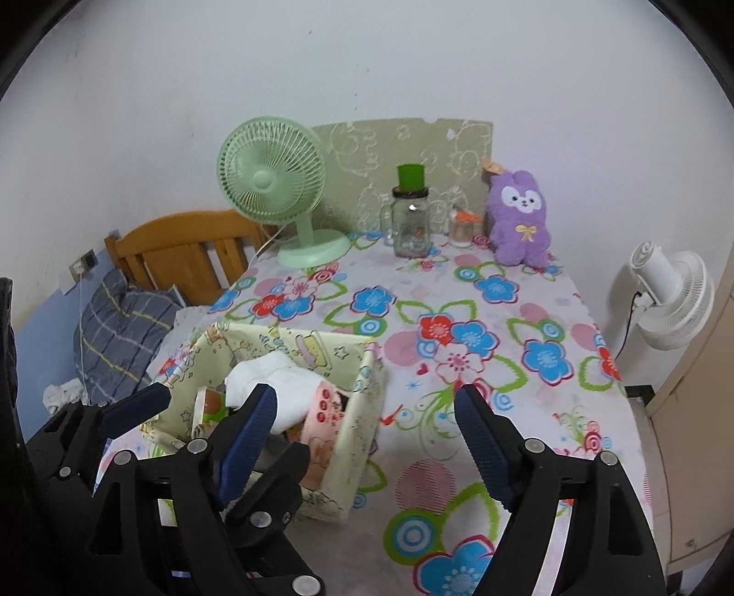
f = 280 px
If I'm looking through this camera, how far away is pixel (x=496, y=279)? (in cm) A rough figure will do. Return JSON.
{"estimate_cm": 48}
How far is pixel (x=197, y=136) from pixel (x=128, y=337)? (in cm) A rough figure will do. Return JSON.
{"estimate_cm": 69}
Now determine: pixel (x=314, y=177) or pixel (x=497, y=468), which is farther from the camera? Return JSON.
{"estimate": "pixel (x=314, y=177)"}
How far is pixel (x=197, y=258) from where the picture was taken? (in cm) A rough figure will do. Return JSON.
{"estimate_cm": 83}
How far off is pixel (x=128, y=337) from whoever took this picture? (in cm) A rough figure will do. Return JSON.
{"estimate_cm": 72}
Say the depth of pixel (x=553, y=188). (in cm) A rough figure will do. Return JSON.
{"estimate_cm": 51}
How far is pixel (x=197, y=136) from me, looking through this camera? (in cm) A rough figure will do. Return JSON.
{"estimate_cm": 58}
